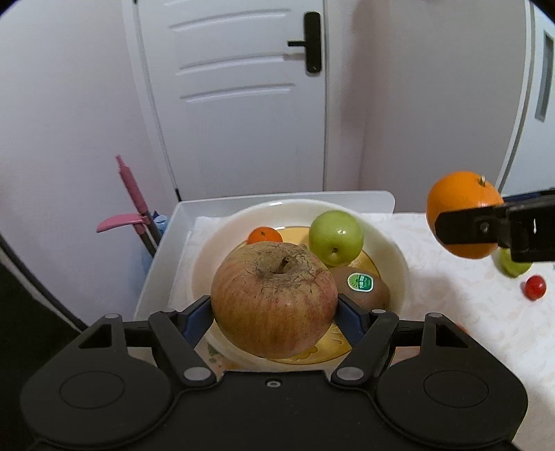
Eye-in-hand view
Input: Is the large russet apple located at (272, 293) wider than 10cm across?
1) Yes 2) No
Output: 2)
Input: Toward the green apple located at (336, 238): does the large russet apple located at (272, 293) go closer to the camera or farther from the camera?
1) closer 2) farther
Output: 2)
